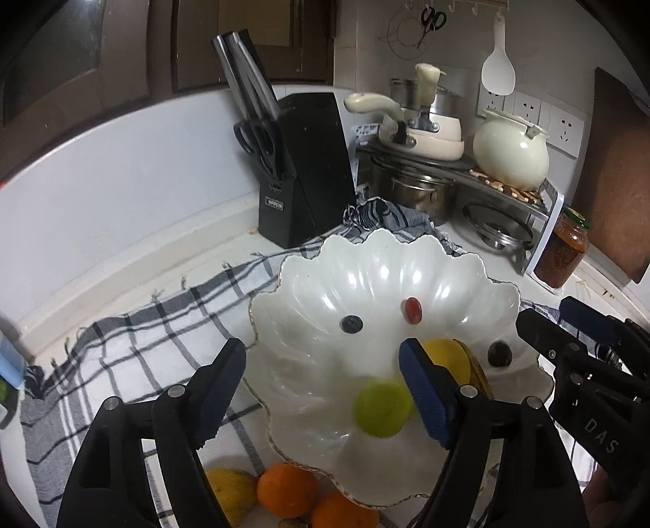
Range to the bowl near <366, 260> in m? 0.293 meters
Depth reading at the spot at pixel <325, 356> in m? 0.237 meters
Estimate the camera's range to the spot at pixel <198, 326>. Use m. 0.265 meters
